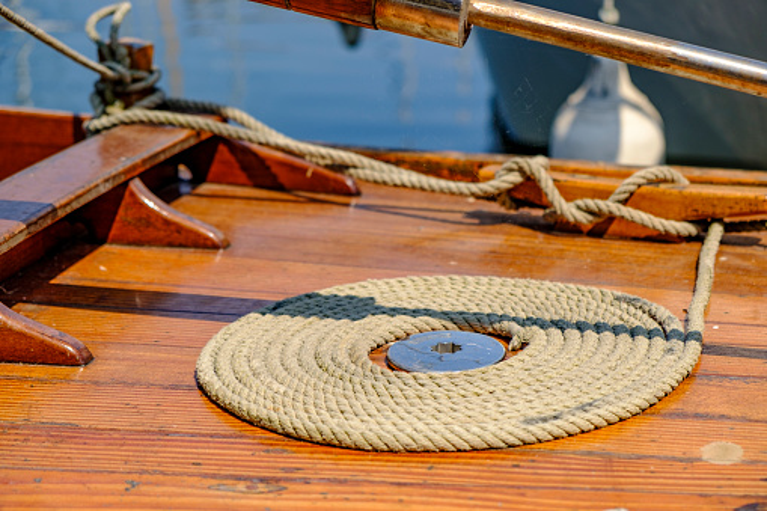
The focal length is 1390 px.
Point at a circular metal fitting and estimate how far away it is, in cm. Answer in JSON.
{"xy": [445, 351], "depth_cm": 130.3}
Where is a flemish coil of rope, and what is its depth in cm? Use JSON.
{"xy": [451, 409], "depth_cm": 119.6}
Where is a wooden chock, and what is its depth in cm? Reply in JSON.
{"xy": [273, 171], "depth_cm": 188.1}
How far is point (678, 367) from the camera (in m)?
1.252
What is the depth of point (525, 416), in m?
1.183
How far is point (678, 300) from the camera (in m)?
1.455
